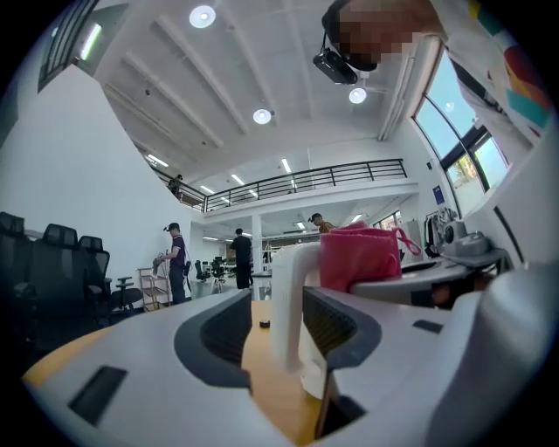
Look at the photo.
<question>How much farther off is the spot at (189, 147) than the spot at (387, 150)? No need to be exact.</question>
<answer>70 centimetres</answer>
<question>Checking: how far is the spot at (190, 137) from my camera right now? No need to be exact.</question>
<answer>446 centimetres</answer>
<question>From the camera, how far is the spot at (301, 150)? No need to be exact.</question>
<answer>487 centimetres</answer>
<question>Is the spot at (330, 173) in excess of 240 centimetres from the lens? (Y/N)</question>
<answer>Y</answer>
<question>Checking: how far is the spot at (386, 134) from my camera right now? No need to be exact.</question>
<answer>395 centimetres</answer>
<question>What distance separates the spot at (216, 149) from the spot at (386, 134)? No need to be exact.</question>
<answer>754 centimetres</answer>
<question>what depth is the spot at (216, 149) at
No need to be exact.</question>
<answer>540 centimetres</answer>
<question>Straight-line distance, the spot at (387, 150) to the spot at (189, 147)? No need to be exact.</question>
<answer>865 centimetres</answer>
